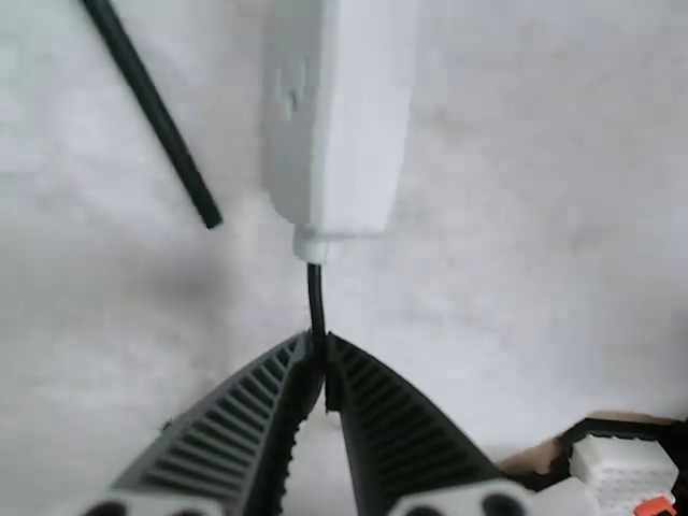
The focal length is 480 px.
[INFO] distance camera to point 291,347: 12.0 centimeters
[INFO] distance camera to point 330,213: 10.0 centimeters
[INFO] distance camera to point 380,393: 10.5 centimeters
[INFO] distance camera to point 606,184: 14.9 centimeters
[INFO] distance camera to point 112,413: 17.5 centimeters
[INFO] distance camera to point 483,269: 16.2 centimeters
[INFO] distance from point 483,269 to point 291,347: 7.5 centimeters
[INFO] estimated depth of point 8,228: 12.7 centimeters
